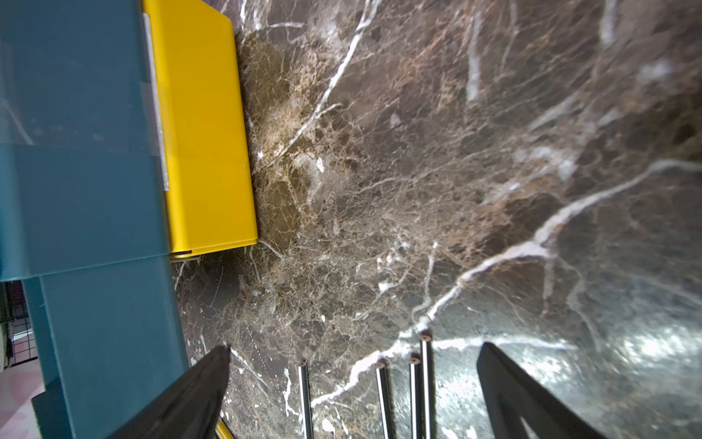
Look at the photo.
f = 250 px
State whether the yellow lowest drawer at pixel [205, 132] appears left or right of the gripper.
left

How far does the TCP still need to travel forward to reach the level of the yellow lowest drawer?
about 14.9 centimetres

tell me up or down in the wrist image to point at the yellow lowest drawer
up

